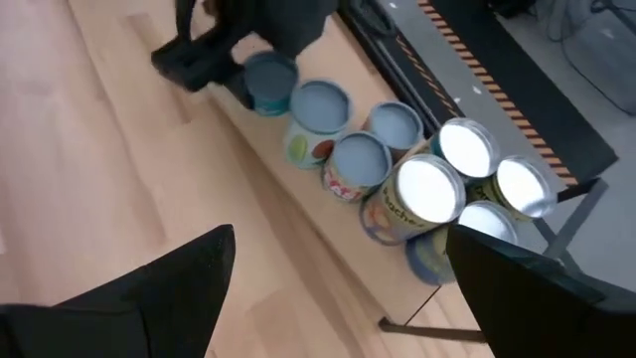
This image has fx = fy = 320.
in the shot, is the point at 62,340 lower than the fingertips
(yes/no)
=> Yes.
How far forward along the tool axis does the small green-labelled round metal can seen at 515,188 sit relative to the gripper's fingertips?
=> 20.7cm.
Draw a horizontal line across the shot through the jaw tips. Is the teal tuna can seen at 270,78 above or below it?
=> Above.
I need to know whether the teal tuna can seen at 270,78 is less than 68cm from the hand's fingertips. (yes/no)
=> Yes.
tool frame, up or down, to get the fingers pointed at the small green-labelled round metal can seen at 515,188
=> Down.
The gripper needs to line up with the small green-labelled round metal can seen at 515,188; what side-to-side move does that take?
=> 19.0cm to the right.
